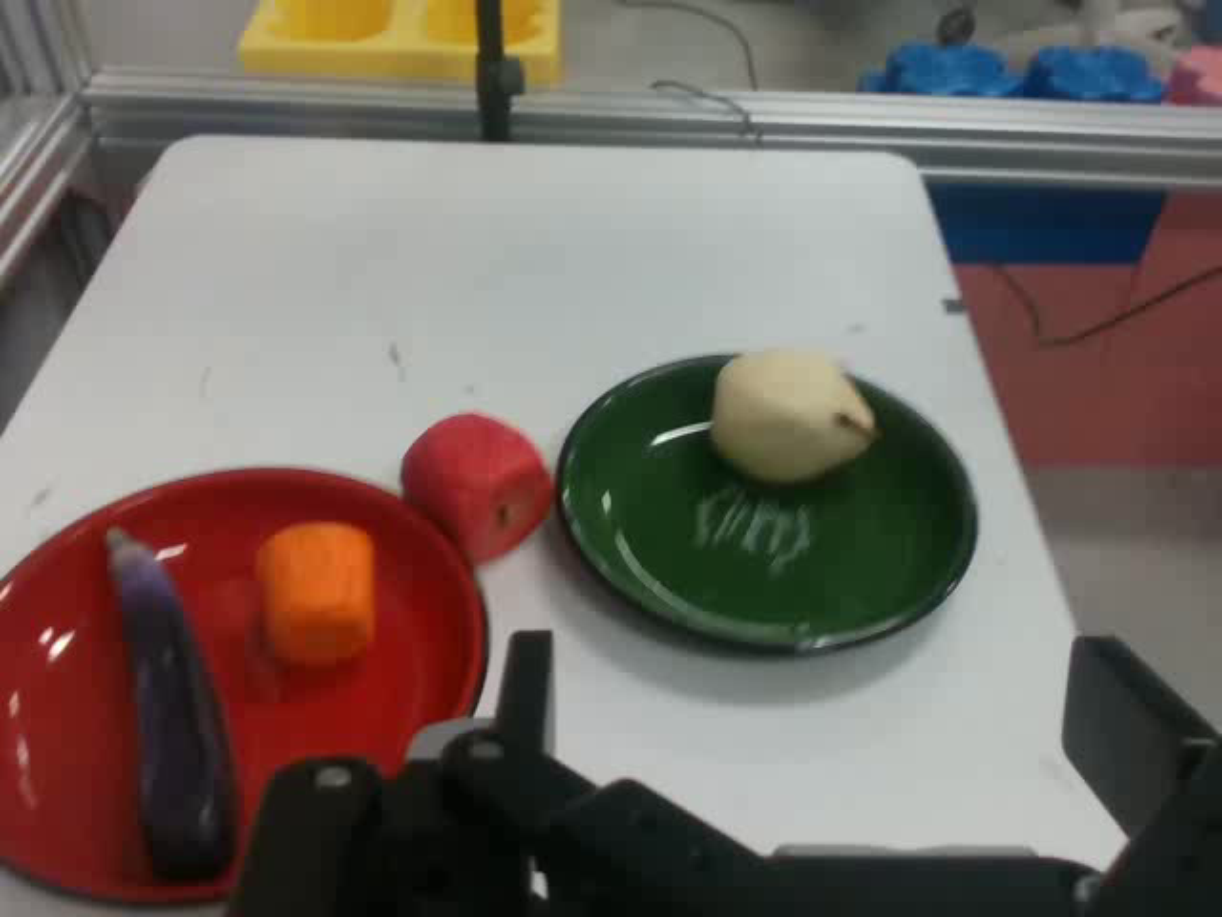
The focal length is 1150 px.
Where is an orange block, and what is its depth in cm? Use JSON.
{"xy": [316, 564], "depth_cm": 53.0}
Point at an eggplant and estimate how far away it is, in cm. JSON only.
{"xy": [188, 791], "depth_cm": 45.7}
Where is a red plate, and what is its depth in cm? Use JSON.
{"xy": [69, 831], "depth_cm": 48.3}
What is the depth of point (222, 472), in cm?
61.1
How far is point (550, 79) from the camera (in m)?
0.987
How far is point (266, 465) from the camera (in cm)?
64.7
